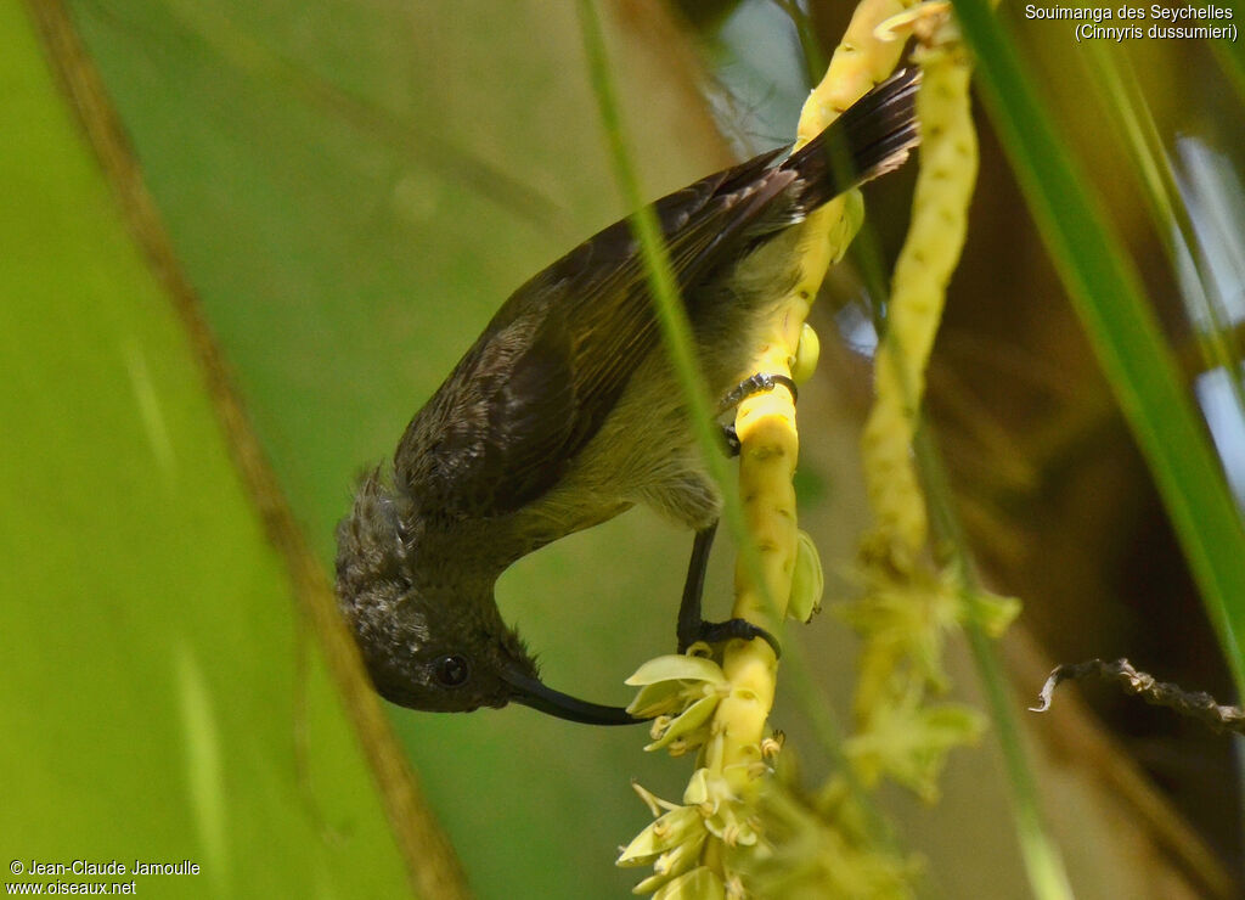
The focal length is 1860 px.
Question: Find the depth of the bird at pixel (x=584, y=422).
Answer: 20.6 cm

